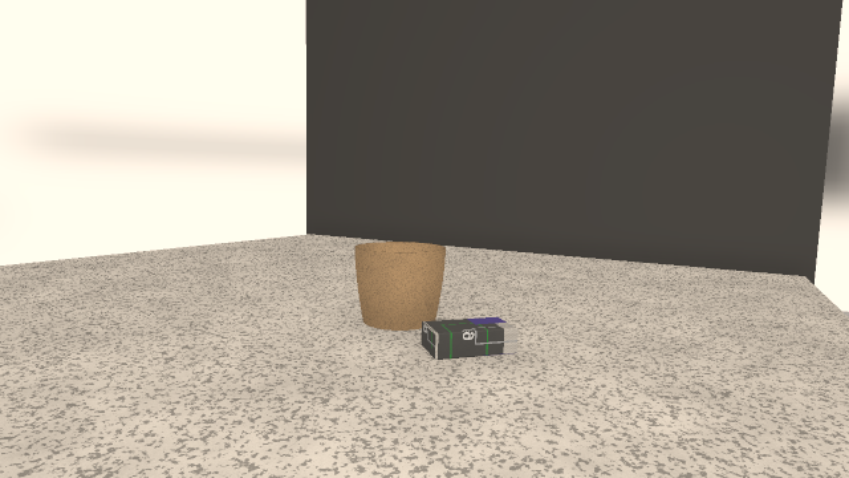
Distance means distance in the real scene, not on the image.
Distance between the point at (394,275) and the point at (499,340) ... 4.0 in
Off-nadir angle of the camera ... 84°
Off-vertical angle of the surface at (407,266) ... 3°
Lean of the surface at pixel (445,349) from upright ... 0°
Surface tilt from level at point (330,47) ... 90°
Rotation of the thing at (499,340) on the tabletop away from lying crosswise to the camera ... 17°
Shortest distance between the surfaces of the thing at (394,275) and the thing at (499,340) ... 1.5 in
